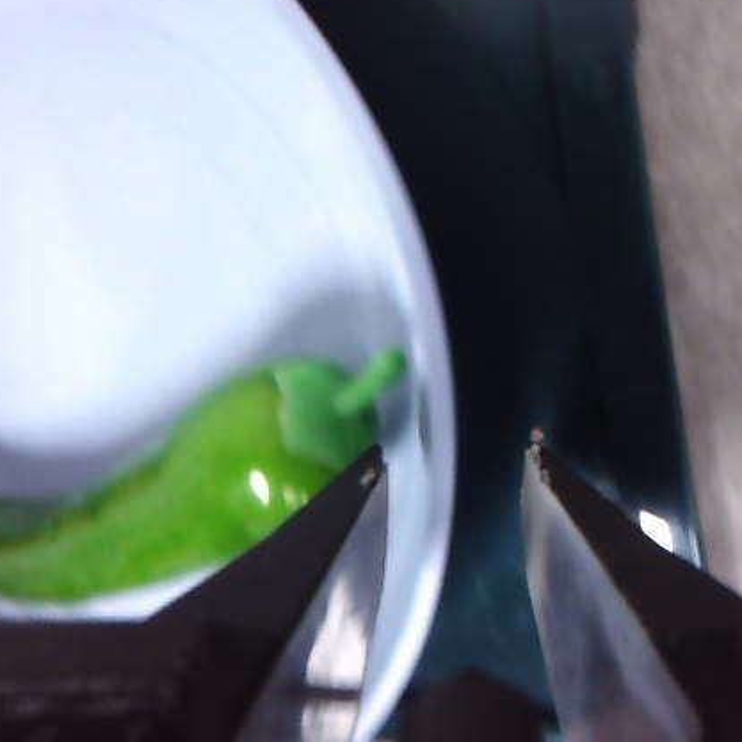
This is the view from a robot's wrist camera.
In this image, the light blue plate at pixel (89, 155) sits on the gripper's left.
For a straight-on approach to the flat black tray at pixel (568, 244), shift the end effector 0.019m right and 0.035m up.
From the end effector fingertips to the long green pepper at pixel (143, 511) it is 0.057m.
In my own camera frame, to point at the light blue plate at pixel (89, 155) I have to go up.
